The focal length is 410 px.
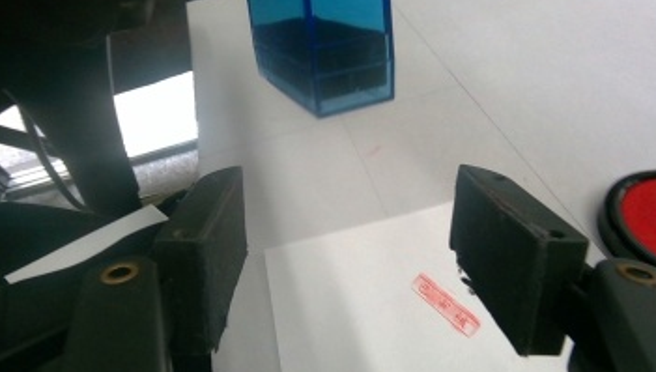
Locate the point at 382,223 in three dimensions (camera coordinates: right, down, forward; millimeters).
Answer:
(30, 21, 232)

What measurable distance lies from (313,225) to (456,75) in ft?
0.539

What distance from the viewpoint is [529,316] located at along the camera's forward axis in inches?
2.97

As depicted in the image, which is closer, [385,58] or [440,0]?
[385,58]

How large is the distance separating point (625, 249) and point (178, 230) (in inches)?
8.23

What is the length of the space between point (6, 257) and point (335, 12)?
28.8 centimetres

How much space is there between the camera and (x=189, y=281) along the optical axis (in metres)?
0.071

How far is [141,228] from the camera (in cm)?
27.2

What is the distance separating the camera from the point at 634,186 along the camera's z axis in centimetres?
21.4

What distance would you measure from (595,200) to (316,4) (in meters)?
0.208

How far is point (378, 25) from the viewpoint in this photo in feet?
0.297

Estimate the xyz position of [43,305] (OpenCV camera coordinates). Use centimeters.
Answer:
(-15.8, 6.6, 22.0)

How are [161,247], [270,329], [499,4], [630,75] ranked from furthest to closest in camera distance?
1. [499,4]
2. [630,75]
3. [270,329]
4. [161,247]

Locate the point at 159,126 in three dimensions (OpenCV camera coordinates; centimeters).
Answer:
(-56.1, -20.0, 132.5)

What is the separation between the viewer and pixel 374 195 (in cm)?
24.5

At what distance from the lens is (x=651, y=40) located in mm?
305

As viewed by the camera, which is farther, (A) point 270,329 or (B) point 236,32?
(B) point 236,32

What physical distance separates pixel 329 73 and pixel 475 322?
5.91 inches

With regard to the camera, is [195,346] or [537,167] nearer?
[195,346]

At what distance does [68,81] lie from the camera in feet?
1.126

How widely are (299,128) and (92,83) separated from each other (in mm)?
215

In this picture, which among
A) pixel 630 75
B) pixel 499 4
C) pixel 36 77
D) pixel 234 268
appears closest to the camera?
pixel 234 268

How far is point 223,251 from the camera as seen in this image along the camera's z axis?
82 mm
